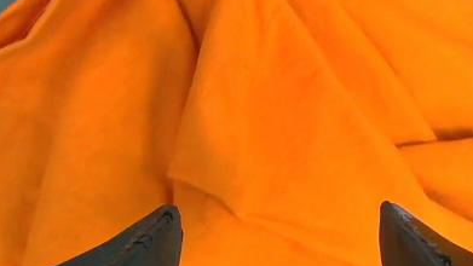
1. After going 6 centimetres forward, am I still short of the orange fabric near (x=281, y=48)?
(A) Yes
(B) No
(A) Yes
